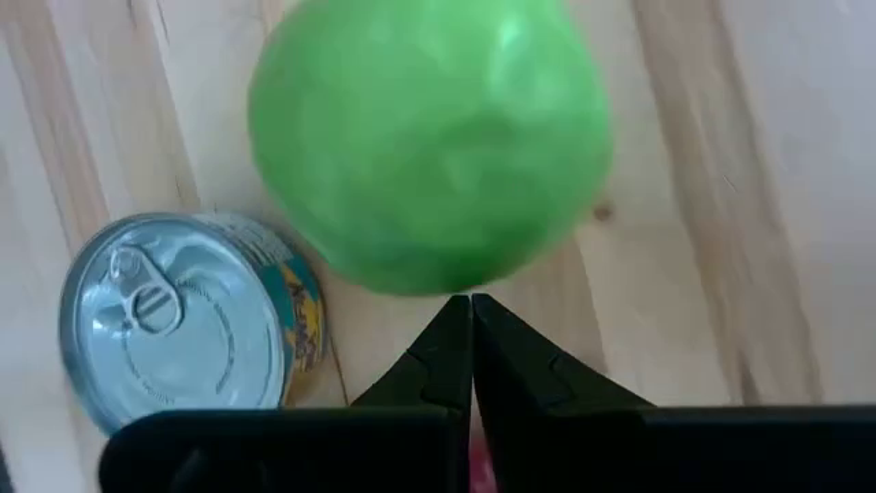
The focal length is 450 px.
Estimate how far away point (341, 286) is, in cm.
16.4
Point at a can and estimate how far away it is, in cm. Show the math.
Location: (193, 315)
Edges: (60, 334), (318, 293)
Span in the image = √((318 - 60)² + (334 - 293)²) = 261 px
True span ≈ 8.8 cm
Depth = focal length · true span / span in the image = 450 · 8.8 / 261 = 15.2 cm
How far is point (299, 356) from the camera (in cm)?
14.4
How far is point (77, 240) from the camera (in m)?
0.189
